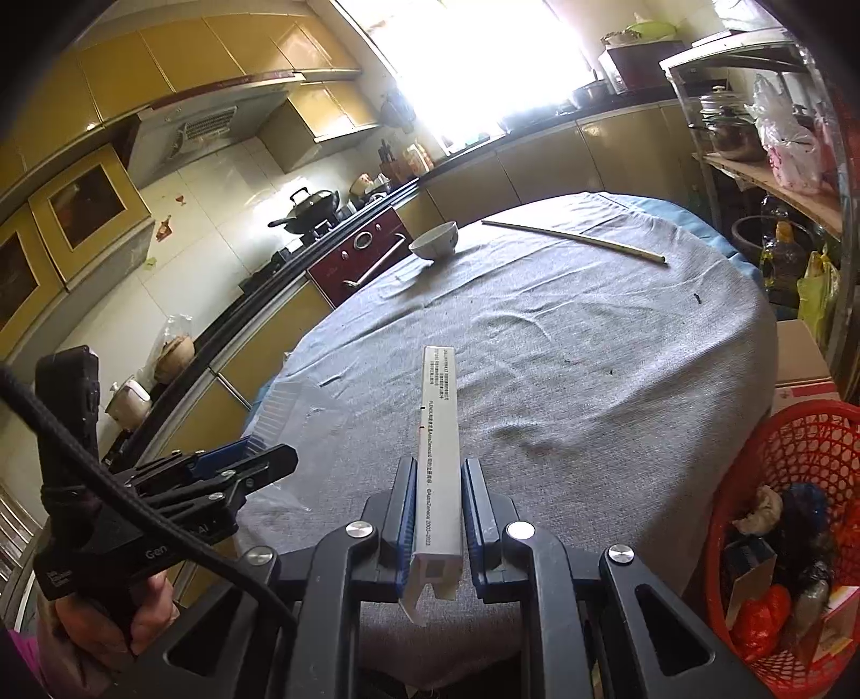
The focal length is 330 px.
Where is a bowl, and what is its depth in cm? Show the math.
Pixel: (435, 240)
Edge pixels: (415, 255), (459, 234)
Apparent size = sqrt((459 - 415)**2 + (255 - 234)**2) = 49 px
Actual size ~ 10.1 cm
Depth = focal length * actual size / apparent size = 330 * 10.1 / 49 = 68.0 cm
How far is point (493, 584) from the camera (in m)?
0.063
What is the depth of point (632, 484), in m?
0.162
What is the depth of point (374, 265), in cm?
113.1
